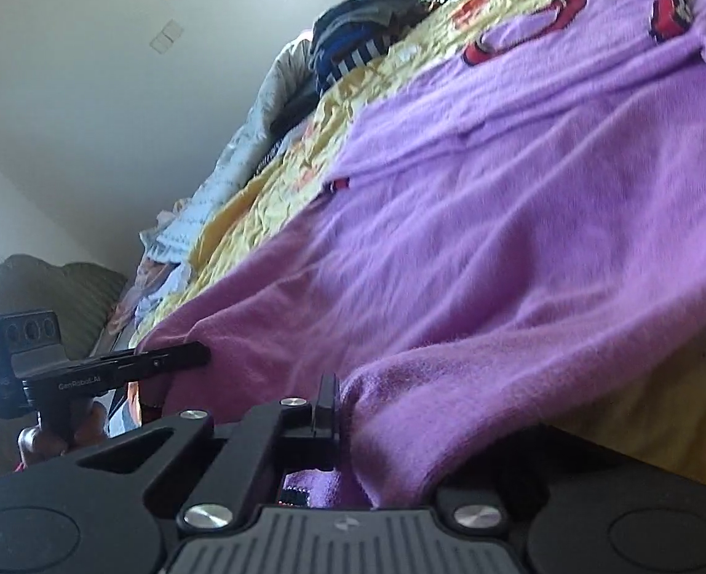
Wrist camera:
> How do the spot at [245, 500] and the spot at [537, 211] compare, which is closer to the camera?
The spot at [245, 500].
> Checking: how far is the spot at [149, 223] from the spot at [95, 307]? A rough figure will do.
About 0.65 m.
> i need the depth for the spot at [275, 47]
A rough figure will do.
About 2.06 m.
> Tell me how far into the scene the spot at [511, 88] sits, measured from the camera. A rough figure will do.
About 0.36 m.
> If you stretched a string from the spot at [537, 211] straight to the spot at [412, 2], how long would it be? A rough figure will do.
About 0.88 m.
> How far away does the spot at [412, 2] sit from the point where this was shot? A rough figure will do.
About 0.88 m.
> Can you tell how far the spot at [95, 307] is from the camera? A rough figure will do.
About 1.87 m.
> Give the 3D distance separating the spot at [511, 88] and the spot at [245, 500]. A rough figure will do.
About 0.39 m.
